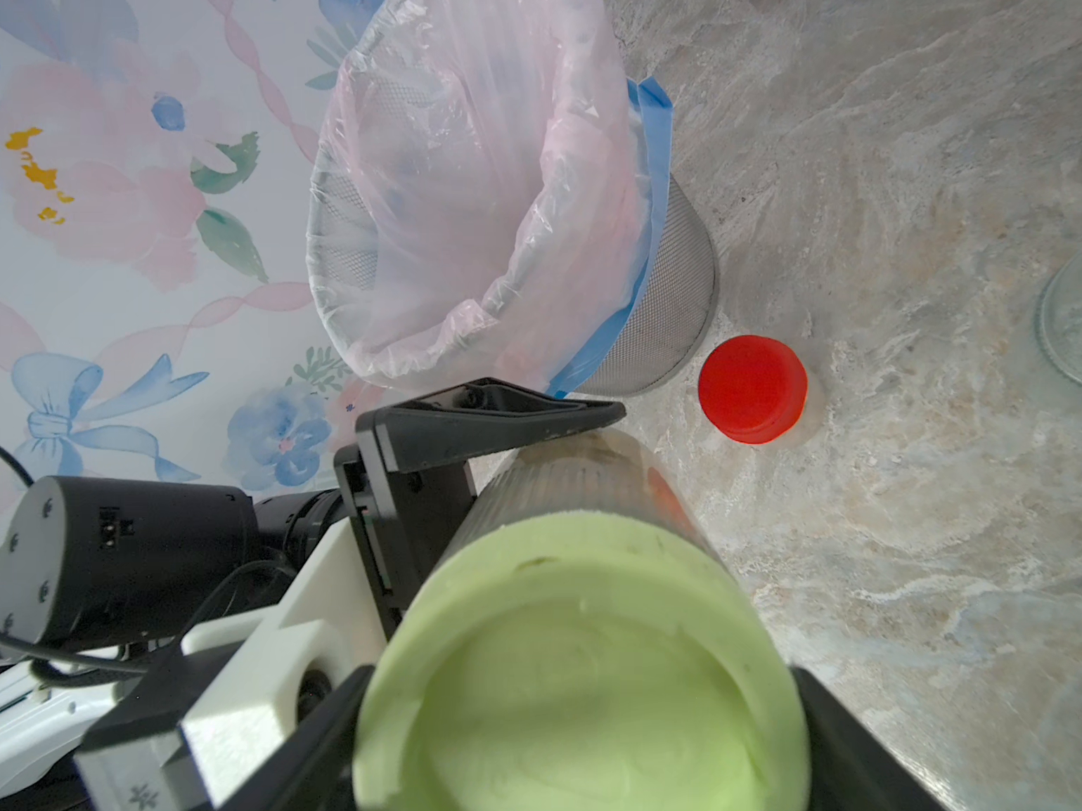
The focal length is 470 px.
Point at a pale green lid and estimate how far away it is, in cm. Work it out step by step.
Position in the image: (580, 704)
Edges: (373, 677), (791, 677)
Size in the image = 791 − 373 = 418 px
Physical size ≈ 6.5 cm
Depth = focal length × physical size / size in the image = 470 × 6.5 / 418 = 7.3 cm
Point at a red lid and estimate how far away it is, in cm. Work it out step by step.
Position in the image: (754, 376)
Edges: (723, 343), (783, 433)
Size in the image = √((783 − 723)² + (433 − 343)²) = 108 px
Physical size ≈ 7.1 cm
Depth = focal length × physical size / size in the image = 470 × 7.1 / 108 = 30.9 cm
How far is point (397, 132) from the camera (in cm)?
38.9
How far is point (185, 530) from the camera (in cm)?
18.2
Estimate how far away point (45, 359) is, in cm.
46.7
